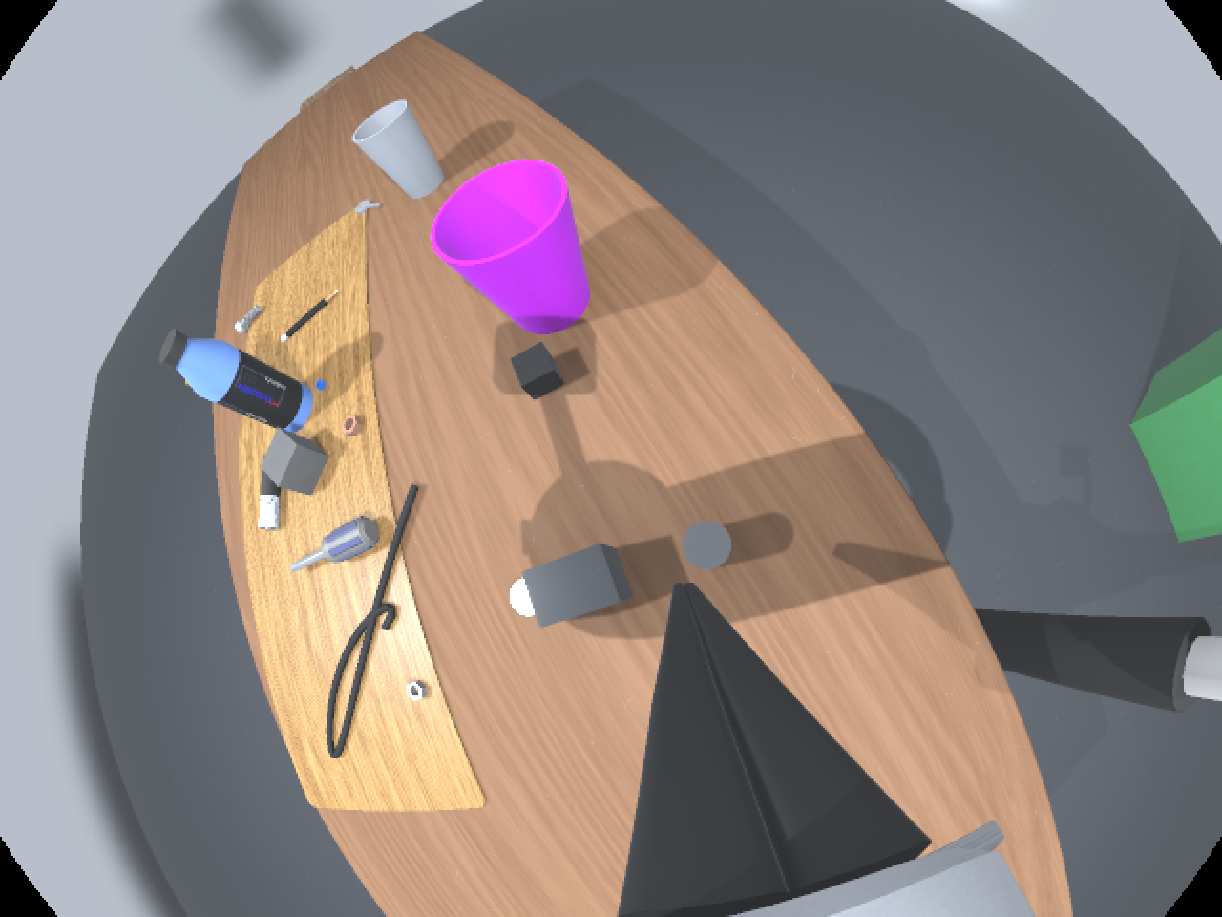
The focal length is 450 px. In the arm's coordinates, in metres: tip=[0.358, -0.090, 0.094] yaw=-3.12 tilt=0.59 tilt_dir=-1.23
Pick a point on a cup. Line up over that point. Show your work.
Cup: pixel (505, 220)
Spot straight below the gripper: (691, 581)
Error right in the image: about -0.105 m
Error up in the image: about 0.247 m
Image right, in the arm's axes = (cos(yaw), sin(yaw)) = (cos(-3.12), sin(-3.12)) = (-1.000, -0.022)
Image up, in the arm's axes = (-sin(yaw), cos(yaw)) = (0.022, -1.000)
Move = error right * image right + error up * image up = -0.105 * (-1.000, -0.022) + 0.247 * (0.022, -1.000) = (0.110, -0.245) m
New position = tip + move = (0.358, -0.090) + (0.110, -0.245) = (0.468, -0.335) m
Length of the move = sqrt(0.110^2 + (-0.245)^2) = 0.269 m
Lined up before the move (within 0.02 m)? 0.269 >= 0.02, so no
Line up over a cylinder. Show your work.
Cylinder: pixel (707, 545)
Spot straight below the gripper: (691, 581)
Error right in the image: about 0.010 m
Error up in the image: about 0.019 m
Image right, in the arm's axes = (cos(yaw), sin(yaw)) = (cos(-3.12), sin(-3.12)) = (-1.000, -0.022)
Image up, in the arm's axes = (-sin(yaw), cos(yaw)) = (0.022, -1.000)
Move = error right * image right + error up * image up = 0.010 * (-1.000, -0.022) + 0.019 * (0.022, -1.000) = (-0.010, -0.019) m
New position = tip + move = (0.358, -0.090) + (-0.010, -0.019) = (0.348, -0.109) m
Length of the move = sqrt((-0.010)^2 + (-0.019)^2) = 0.021 m
Lined up before the move (within 0.02 m)? 0.021 >= 0.02, so no
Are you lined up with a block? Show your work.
Block: pixel (577, 585)
Spot straight below the gripper: (691, 581)
Error right in the image: about -0.059 m
Error up in the image: about 0.001 m
Image right, in the arm's axes = (cos(yaw), sin(yaw)) = (cos(-3.12), sin(-3.12)) = (-1.000, -0.022)
Image up, in the arm's axes = (-sin(yaw), cos(yaw)) = (0.022, -1.000)
Move = error right * image right + error up * image up = -0.059 * (-1.000, -0.022) + 0.001 * (0.022, -1.000) = (0.059, 0.000) m
New position = tip + move = (0.358, -0.090) + (0.059, 0.000) = (0.417, -0.090) m
Length of the move = sqrt(0.059^2 + 0.000^2) = 0.059 m
Lined up (within 0.02 m)? 0.059 >= 0.02, so no
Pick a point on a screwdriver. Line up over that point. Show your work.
Screwdriver: pixel (342, 543)
Spot straight below the gripper: (691, 581)
Error right in the image: about -0.250 m
Error up in the image: about 0.027 m
Image right, in the arm's axes = (cos(yaw), sin(yaw)) = (cos(-3.12), sin(-3.12)) = (-1.000, -0.022)
Image up, in the arm's axes = (-sin(yaw), cos(yaw)) = (0.022, -1.000)
Move = error right * image right + error up * image up = -0.250 * (-1.000, -0.022) + 0.027 * (0.022, -1.000) = (0.251, -0.021) m
New position = tip + move = (0.358, -0.090) + (0.251, -0.021) = (0.609, -0.111) m
Length of the move = sqrt(0.251^2 + (-0.021)^2) = 0.252 m
Lined up before the move (within 0.02 m)? 0.252 >= 0.02, so no
